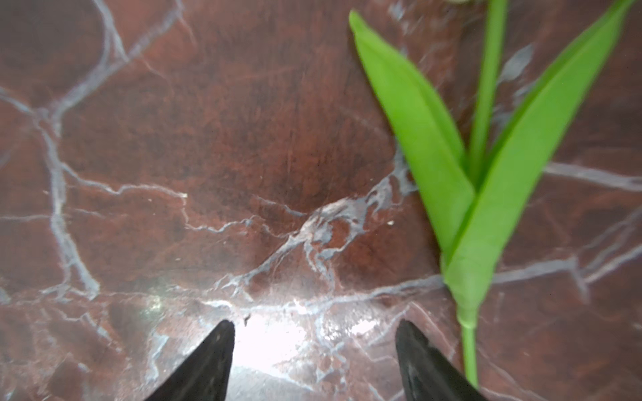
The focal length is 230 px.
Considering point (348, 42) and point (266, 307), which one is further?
point (266, 307)

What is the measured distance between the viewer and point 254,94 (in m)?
0.093

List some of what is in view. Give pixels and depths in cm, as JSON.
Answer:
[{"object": "loose flower", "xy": [503, 208], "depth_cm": 8.2}]

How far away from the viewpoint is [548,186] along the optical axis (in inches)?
3.72

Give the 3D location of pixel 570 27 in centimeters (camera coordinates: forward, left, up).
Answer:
(8.4, -9.5, 6.0)

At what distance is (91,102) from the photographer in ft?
0.317

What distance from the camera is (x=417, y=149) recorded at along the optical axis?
84 millimetres

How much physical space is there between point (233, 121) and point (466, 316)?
0.416 feet

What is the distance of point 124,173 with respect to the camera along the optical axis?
102 mm

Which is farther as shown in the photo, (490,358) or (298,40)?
(490,358)

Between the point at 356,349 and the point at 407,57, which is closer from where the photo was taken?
the point at 407,57

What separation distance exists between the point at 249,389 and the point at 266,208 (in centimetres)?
9.3

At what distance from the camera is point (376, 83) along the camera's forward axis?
3.39 inches

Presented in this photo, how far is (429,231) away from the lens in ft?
0.327

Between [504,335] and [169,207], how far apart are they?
0.549 ft

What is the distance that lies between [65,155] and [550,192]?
0.698 feet

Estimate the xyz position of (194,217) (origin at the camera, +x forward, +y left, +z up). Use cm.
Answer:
(10.4, 5.4, -0.7)

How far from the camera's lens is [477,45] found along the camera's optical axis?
0.086 m
